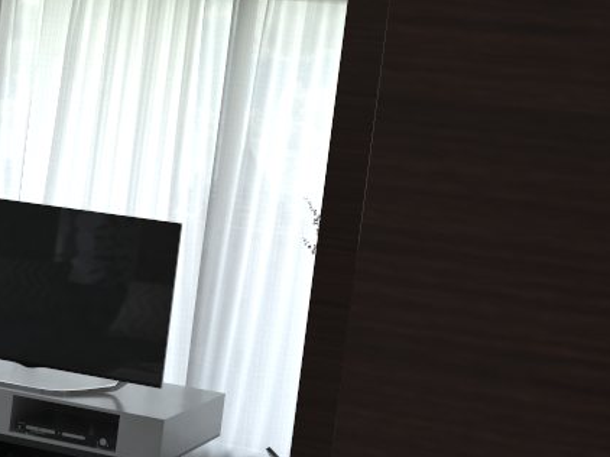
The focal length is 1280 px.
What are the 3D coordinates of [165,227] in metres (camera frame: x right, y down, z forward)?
(-0.59, 0.00, 5.35)

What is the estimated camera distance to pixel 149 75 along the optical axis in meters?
6.76

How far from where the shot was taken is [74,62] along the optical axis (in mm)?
6871

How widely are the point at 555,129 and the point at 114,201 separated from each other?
6.27 metres

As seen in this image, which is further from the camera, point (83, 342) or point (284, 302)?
point (284, 302)

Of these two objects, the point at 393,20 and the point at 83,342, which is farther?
the point at 83,342

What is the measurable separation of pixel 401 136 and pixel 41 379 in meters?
5.14

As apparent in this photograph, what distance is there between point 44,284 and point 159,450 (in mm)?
916

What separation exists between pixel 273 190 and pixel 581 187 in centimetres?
597

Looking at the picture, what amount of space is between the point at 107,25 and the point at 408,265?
248 inches

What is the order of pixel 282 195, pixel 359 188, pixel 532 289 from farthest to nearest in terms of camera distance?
pixel 282 195, pixel 359 188, pixel 532 289

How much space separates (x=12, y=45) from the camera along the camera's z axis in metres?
6.94

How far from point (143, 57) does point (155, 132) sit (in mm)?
408

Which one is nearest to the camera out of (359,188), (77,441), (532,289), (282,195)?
(532,289)

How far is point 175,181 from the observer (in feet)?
22.1

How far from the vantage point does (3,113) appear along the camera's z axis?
7014mm

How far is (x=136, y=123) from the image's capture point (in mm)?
6772

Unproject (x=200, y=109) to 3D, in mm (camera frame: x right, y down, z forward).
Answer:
(-555, -631, 6725)

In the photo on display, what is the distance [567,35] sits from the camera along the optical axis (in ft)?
2.30

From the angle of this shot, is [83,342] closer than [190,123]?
Yes

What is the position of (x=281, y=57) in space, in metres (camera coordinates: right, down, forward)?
(-0.13, -0.89, 6.60)

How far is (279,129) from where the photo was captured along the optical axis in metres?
6.63

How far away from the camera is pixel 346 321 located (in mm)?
2449
